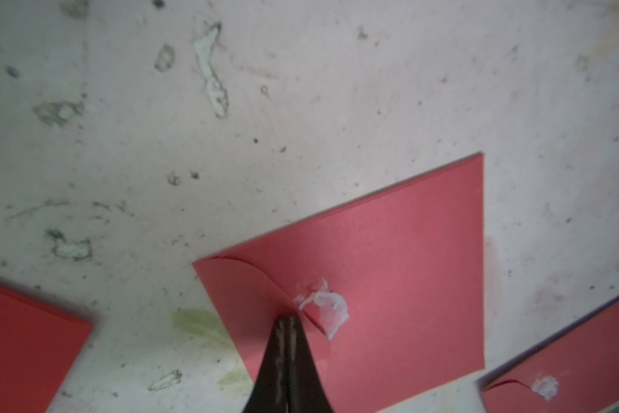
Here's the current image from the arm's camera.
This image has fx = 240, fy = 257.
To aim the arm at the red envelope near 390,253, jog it 4.1cm to the right and 2.8cm up.
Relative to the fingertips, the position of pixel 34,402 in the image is lower.
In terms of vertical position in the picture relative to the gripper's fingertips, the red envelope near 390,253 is further up.
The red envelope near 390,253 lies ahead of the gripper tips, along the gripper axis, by 1.1cm.
